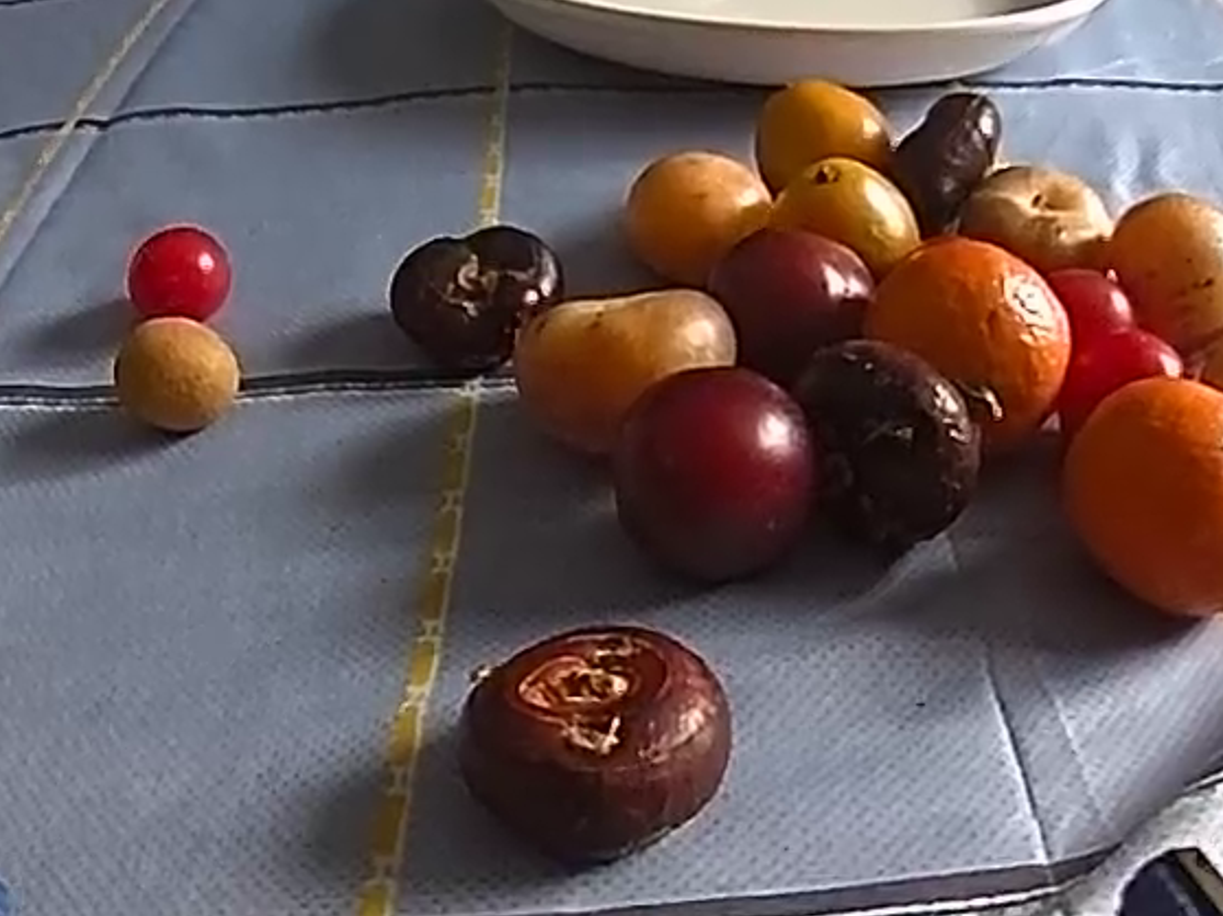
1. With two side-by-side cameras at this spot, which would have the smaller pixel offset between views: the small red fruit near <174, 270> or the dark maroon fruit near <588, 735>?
the small red fruit
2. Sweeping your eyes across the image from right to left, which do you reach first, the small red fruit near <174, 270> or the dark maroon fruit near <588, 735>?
the dark maroon fruit
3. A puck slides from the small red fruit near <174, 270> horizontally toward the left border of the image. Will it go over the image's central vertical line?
no
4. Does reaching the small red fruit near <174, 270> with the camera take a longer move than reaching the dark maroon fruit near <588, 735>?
yes
